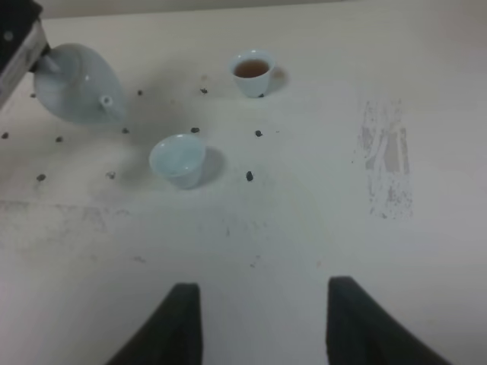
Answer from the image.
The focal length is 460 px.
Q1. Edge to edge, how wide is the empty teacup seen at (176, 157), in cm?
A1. 5.5 cm, roughly.

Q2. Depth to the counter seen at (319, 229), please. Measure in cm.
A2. Around 43.3 cm.

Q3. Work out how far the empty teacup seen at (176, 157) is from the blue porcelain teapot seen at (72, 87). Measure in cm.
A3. My estimate is 12.6 cm.

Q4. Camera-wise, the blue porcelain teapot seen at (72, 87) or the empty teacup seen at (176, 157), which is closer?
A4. The blue porcelain teapot, it seems.

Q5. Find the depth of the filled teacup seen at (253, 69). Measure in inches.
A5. 22.3 in, roughly.

